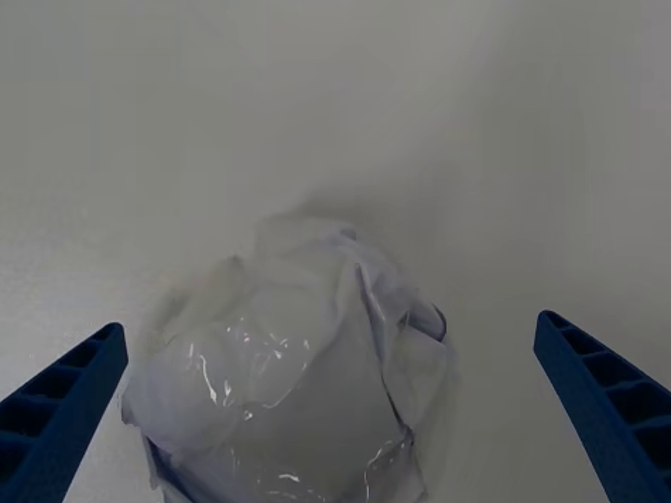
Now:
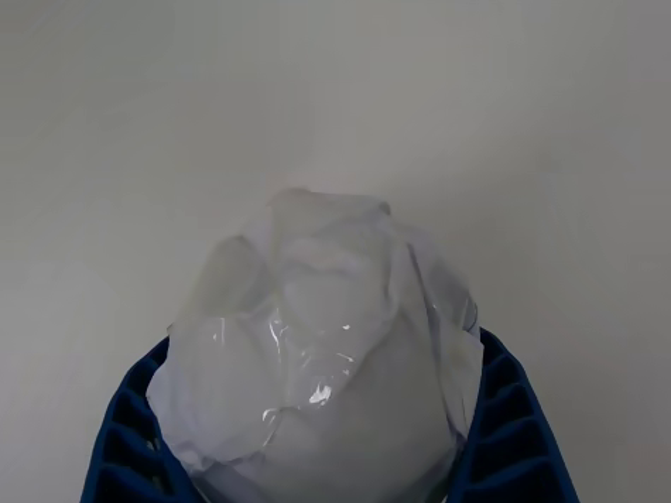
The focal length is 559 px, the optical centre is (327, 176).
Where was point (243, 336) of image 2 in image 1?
moved
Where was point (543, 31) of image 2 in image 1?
out of view
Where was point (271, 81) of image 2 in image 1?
[60, 72]
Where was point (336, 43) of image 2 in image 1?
out of view
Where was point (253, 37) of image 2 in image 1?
[24, 13]
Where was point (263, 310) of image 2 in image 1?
moved
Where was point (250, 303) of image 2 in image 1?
moved
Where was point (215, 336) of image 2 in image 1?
moved
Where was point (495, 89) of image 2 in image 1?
[385, 19]
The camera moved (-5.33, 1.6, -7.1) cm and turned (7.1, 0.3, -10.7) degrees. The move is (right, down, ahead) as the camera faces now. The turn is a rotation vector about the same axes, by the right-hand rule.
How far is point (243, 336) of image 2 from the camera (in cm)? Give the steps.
Same point in image 1: it moved, so can't triangulate
Depth by eye ≈ 9.7 cm
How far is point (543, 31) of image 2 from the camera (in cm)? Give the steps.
Same point in image 1: out of view, so can't triangulate
Depth by eye ≈ 27.3 cm
